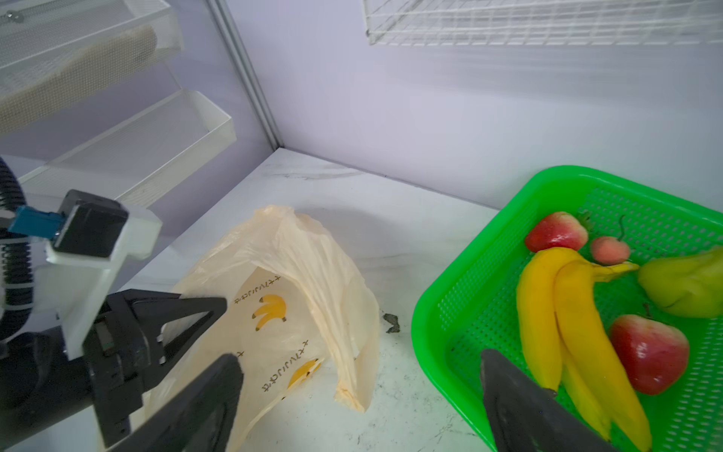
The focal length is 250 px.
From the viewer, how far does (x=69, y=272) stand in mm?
153

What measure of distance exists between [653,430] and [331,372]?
360 millimetres

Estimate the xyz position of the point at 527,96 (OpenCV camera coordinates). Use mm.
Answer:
(241, -161, 358)

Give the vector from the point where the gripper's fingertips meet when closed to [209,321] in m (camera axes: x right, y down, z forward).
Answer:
(-0.140, 0.041, 0.147)

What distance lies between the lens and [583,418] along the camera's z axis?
0.267 m

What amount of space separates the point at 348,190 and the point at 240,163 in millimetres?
349

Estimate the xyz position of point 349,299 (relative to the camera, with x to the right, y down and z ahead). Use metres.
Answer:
(-0.008, 0.078, 0.264)

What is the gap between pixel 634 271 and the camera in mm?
352

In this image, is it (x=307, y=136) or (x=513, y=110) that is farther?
(x=307, y=136)

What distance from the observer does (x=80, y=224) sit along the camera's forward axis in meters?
0.147

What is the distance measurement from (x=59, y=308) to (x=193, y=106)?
0.508m

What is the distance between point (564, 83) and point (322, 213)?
1.446ft

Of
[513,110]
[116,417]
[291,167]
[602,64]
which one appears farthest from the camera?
[291,167]

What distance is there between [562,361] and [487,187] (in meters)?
0.286

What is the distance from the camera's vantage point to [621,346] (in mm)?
291

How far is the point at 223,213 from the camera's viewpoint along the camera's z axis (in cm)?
61.5

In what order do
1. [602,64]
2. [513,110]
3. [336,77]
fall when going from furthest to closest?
1. [336,77]
2. [513,110]
3. [602,64]

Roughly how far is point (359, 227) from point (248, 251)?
0.263m

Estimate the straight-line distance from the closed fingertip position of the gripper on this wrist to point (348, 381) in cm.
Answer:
16.6

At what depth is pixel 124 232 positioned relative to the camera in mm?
162

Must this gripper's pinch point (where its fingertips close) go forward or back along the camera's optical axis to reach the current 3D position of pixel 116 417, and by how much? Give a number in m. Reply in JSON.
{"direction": "forward", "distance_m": 0.072}

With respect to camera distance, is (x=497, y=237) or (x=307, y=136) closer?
(x=497, y=237)

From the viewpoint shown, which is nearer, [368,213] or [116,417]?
[116,417]

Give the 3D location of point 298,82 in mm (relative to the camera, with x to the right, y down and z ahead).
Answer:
(-134, -293, 582)

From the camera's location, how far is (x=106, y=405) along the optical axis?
0.162 metres

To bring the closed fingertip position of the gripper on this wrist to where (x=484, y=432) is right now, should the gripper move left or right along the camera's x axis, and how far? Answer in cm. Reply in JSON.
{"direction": "right", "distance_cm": 11.2}

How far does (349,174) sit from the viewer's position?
0.624 meters
